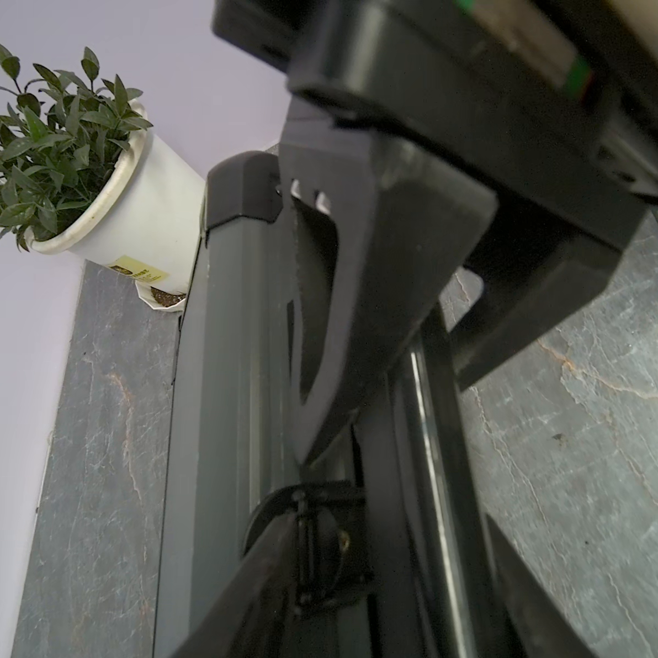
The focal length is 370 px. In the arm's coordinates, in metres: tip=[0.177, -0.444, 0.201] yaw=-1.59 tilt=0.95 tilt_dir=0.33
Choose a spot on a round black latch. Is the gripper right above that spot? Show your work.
Round black latch: pixel (316, 545)
Going straight down, the gripper lands at: (374, 536)
Gap right in the image ≈ -0.006 m
Gap up in the image ≈ 0.000 m
Image right, in the arm's axes = (cos(yaw), sin(yaw)) = (cos(-1.59), sin(-1.59)) = (-0.019, -1.000)
Image up, in the arm's axes = (-sin(yaw), cos(yaw)) = (1.000, -0.019)
Move = gap right × image right + gap up × image up = -0.006 × (-0.019, -1.000) + 0.000 × (1.000, -0.019) = (0.000, 0.006) m
Target = tip + move = (0.177, -0.444) + (0.000, 0.006) = (0.177, -0.438) m
Length of the move = √(0.000² + 0.006²) = 0.006 m
Lined up (within 0.02 m)? 0.006 < 0.02, so yes
